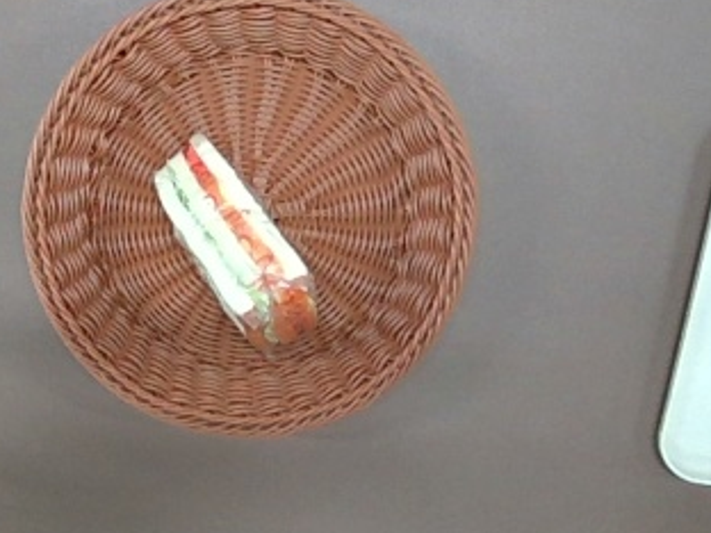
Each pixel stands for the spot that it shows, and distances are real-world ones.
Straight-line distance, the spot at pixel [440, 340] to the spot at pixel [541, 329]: 7.1 cm.
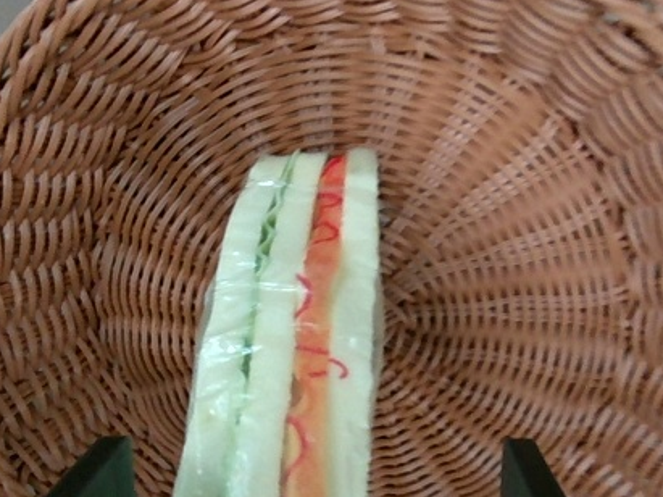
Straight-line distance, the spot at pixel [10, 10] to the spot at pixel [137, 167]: 8.5 cm.
